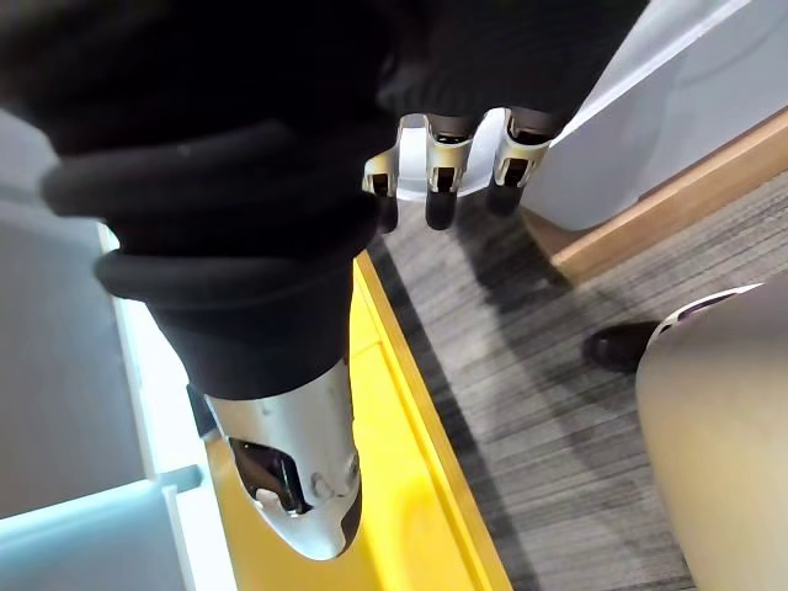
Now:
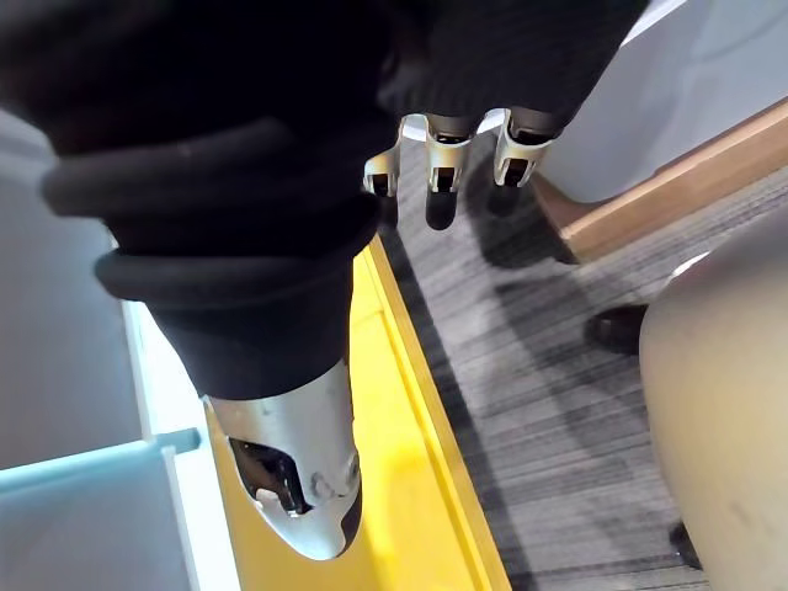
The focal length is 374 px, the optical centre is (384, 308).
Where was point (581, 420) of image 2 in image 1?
[587, 441]
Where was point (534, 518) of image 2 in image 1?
[546, 545]
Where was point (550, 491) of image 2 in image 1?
[561, 516]
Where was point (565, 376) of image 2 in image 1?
[567, 396]
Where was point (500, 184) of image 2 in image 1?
on the gripper
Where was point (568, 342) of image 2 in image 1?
[567, 363]
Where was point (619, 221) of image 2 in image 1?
[608, 245]
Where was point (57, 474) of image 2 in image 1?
[58, 520]
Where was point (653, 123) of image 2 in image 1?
[632, 158]
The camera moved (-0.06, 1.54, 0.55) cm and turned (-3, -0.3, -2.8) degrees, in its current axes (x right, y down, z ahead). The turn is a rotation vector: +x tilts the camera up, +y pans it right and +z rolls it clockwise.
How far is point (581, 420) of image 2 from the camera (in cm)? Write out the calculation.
Match in image 1: (587, 441)
Lens distortion: small
Corrected for the turn = (587, 441) rotated by (3, 0.3, 2.8) degrees = (580, 429)
Parallax in y = 429 − 420 = 9 px, too small to triangulate
Estimated depth ≈ 55.6 cm
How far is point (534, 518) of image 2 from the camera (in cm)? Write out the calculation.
Match in image 1: (546, 545)
Lens distortion: small
Corrected for the turn = (546, 545) rotated by (3, 0.3, 2.8) degrees = (532, 526)
Parallax in y = 526 − 518 = 8 px, too small to triangulate
Estimated depth ≈ 58.0 cm
